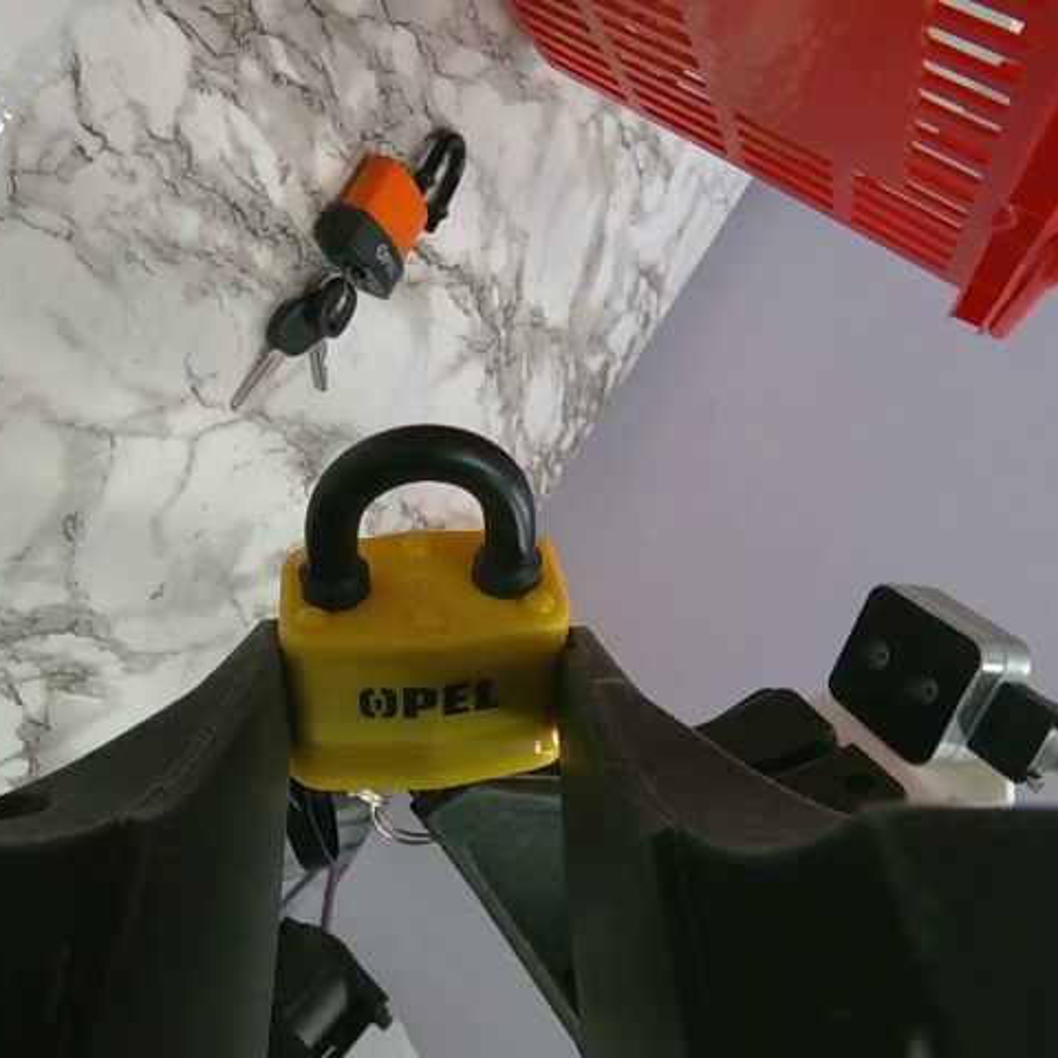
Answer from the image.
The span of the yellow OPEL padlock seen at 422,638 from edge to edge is 4.3 cm.
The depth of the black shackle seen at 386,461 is 12.1 cm.
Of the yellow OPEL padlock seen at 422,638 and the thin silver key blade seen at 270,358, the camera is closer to the yellow OPEL padlock.
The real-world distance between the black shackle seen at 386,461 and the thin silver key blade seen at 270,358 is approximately 25.2 cm.
